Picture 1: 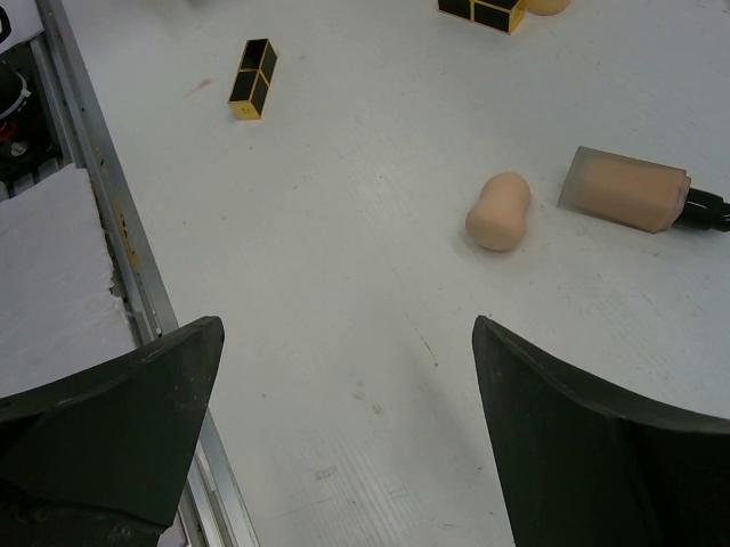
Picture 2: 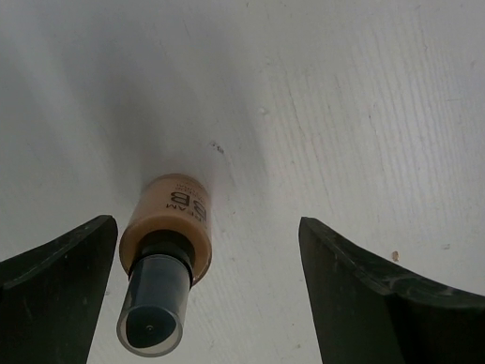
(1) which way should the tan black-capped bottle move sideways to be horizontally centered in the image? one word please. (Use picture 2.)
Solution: Right
